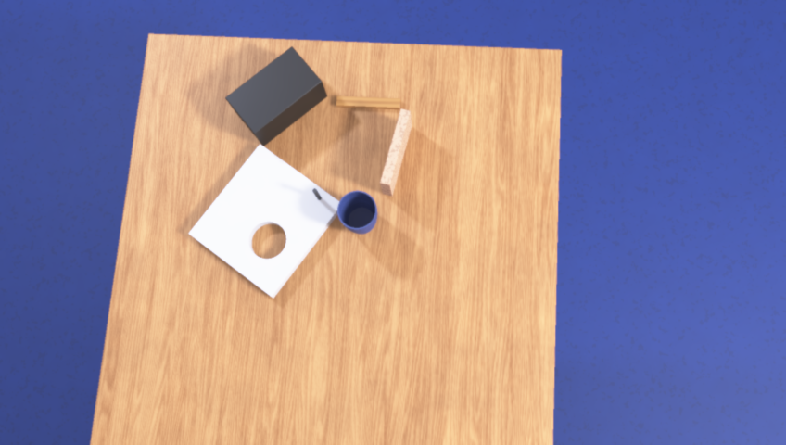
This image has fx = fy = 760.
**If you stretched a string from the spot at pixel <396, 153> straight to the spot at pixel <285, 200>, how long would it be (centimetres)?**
Roughly 15.5 centimetres.

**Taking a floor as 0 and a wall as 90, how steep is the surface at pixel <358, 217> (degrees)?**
Roughly 0°.

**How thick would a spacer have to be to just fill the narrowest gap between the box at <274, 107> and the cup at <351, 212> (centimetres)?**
Roughly 13.5 centimetres.

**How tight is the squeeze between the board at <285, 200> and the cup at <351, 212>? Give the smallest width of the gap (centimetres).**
Roughly 0.9 centimetres.

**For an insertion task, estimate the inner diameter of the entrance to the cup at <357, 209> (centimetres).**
Roughly 4.4 centimetres.

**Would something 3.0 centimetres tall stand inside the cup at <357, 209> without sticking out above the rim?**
Yes.

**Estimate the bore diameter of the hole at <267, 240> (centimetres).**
Roughly 4.8 centimetres.

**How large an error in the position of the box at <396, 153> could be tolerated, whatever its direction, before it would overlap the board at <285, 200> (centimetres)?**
Roughly 5.2 centimetres.

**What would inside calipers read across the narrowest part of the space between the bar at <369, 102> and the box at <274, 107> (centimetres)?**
Roughly 1.3 centimetres.

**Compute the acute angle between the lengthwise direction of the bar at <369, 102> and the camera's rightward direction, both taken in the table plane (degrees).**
Roughly 4°.

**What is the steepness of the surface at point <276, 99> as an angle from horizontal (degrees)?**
Roughly 0°.

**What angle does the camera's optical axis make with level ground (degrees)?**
Roughly 78°.

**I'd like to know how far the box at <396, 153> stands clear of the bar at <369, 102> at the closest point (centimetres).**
Roughly 2.0 centimetres.

